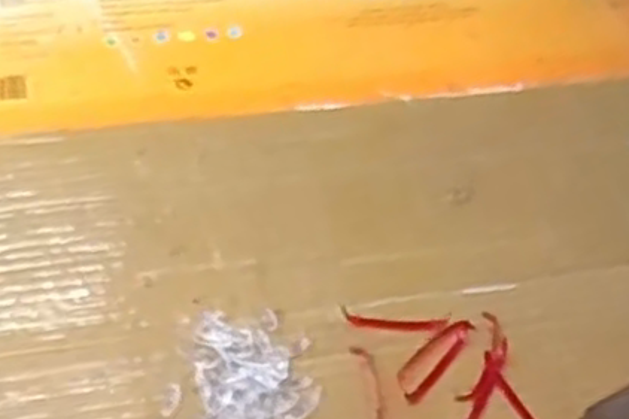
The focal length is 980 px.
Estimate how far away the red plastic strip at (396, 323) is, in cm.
41.4
